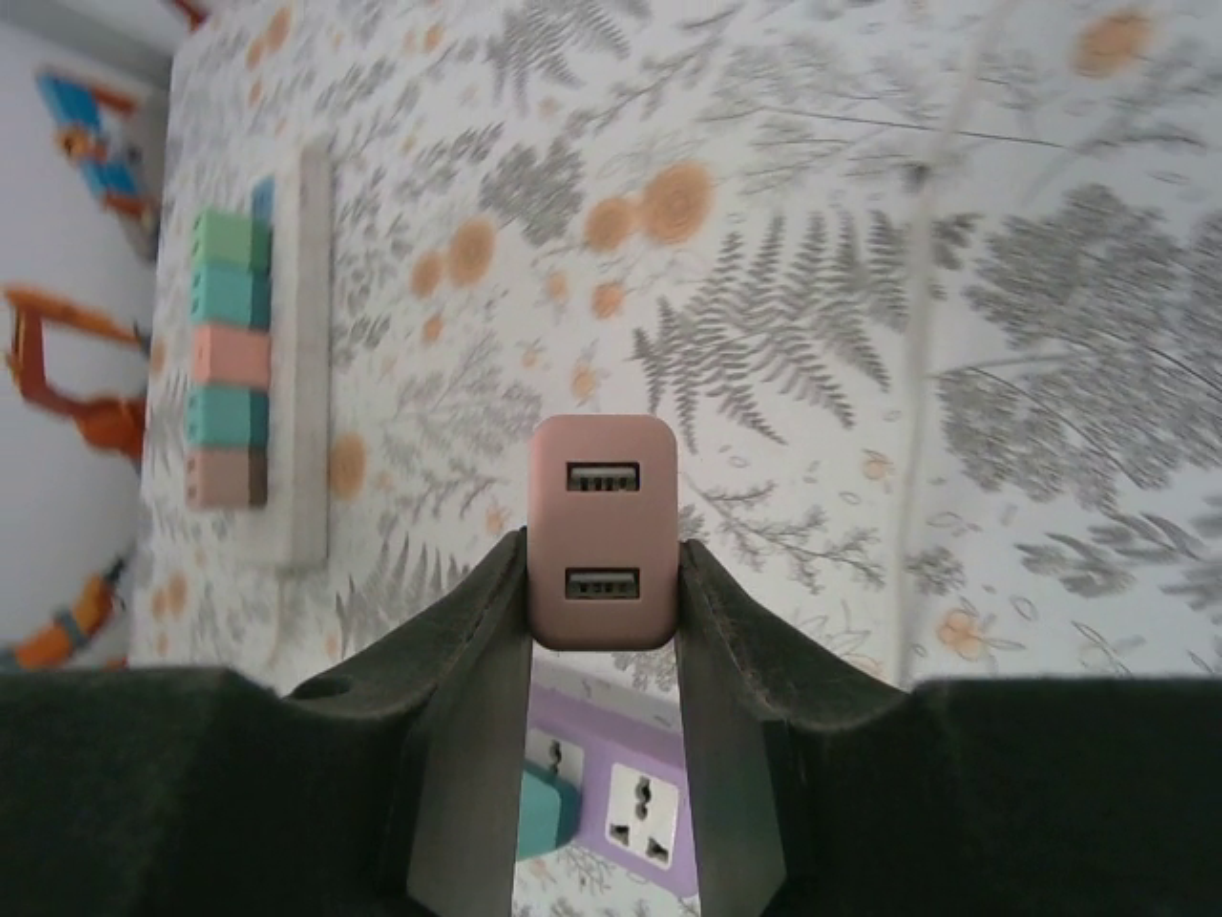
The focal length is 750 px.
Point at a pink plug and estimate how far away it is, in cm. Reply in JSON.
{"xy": [602, 537], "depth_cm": 12.3}
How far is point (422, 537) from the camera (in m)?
0.455
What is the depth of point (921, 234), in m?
0.284
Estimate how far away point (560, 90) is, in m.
0.413
